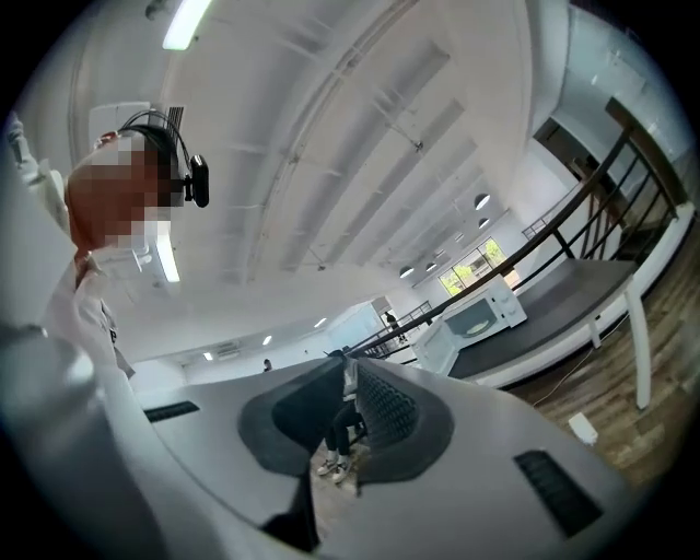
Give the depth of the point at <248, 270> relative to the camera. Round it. 346 centimeters
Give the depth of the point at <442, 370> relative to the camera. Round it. 71 centimeters
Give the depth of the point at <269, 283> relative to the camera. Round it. 431 centimeters
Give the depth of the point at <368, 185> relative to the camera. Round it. 354 centimeters
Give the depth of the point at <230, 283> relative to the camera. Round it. 368 centimeters
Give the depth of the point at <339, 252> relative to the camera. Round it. 534 centimeters
